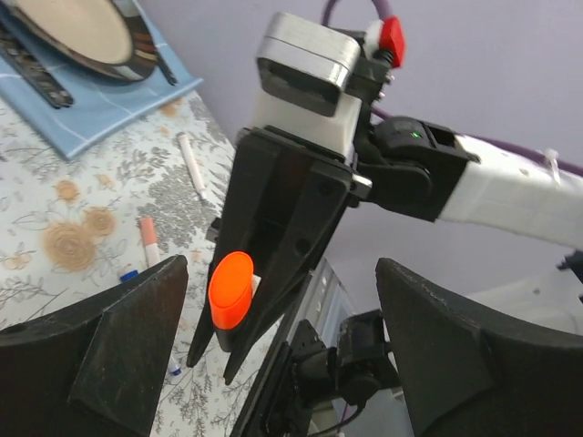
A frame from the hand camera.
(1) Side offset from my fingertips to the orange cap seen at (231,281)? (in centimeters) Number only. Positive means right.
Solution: -2.0
